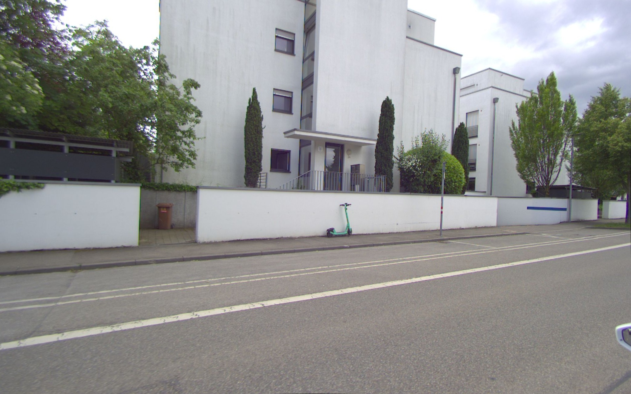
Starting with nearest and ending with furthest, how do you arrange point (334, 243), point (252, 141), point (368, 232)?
1. point (334, 243)
2. point (368, 232)
3. point (252, 141)

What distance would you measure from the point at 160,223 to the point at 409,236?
9141mm

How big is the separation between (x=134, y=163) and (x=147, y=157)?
1046 millimetres

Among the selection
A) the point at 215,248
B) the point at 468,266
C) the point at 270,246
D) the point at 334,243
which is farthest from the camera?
the point at 334,243

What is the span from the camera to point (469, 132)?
2885cm

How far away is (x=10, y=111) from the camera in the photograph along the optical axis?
7975 mm

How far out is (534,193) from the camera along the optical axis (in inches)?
1022

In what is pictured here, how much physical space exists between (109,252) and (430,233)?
1106cm

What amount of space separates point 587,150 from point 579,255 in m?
20.9

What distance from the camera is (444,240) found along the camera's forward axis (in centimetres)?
1227

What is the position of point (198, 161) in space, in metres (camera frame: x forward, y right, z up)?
(14.45, -5.30, 1.64)

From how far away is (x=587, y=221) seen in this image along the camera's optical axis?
23044 mm

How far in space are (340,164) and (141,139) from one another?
27.9 feet

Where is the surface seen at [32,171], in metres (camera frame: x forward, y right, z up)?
(7.76, -6.84, 0.64)

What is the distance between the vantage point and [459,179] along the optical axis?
688 inches

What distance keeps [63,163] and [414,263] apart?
8954 mm

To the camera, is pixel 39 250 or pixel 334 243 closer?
pixel 39 250

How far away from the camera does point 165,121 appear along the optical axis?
11.1 meters

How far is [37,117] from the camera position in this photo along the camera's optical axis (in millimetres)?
11014

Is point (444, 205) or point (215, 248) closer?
point (215, 248)

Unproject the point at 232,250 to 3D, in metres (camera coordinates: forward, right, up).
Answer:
(8.56, -2.26, -1.30)

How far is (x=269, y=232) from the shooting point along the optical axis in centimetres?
1071

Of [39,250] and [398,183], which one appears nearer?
[39,250]
